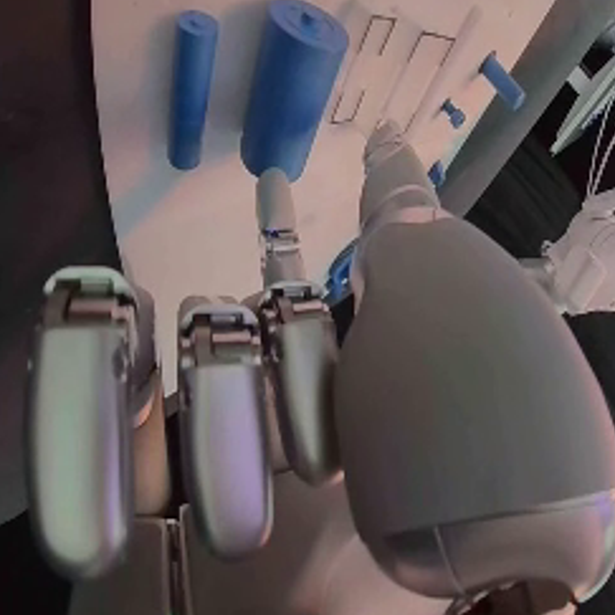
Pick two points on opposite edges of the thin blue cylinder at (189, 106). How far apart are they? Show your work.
Physical size: about 5.1 cm
Opposite edges: (185, 171), (197, 12)
Apparent size = sqrt((197 - 185)^2 + (171 - 12)^2) = 159 px
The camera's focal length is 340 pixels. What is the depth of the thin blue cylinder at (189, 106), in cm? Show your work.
Distance = focal length * physical size / apparent size = 340 * 5.1 / 159 = 10.9 cm
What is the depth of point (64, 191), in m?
0.11
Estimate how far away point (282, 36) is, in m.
0.11
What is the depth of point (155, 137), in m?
0.12
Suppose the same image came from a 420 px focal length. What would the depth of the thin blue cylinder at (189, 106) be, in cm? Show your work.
Distance = focal length * physical size / apparent size = 420 * 5.1 / 159 = 13.5 cm
